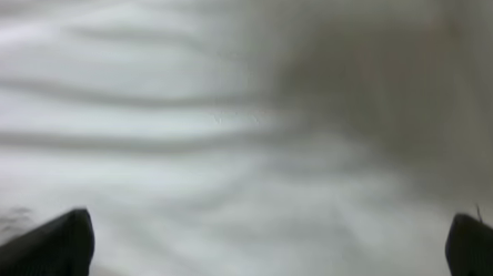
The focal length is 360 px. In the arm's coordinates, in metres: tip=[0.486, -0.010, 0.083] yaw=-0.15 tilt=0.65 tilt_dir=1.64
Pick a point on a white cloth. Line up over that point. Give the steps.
White cloth: pixel (198, 74)
Where the gripper would land: (301, 211)
Error right in the picture: about -0.059 m
Error up in the picture: about 0.076 m
Picture right, in the arm's axes = (cos(yaw), sin(yaw)) = (cos(-0.15), sin(-0.15)) = (0.989, -0.149)
Picture up, in the arm's axes = (-sin(yaw), cos(yaw)) = (0.149, 0.989)
Move = error right * picture right + error up * picture up = -0.059 * (0.989, -0.149) + 0.076 * (0.149, 0.989) = (-0.047, 0.084) m
Goal = tip + move = (0.486, -0.010) + (-0.047, 0.084) = (0.439, 0.074) m
Length of the move = sqrt((-0.047)^2 + 0.084^2) = 0.096 m
Lined up already (within 0.02 m)? 0.096 >= 0.02, so no
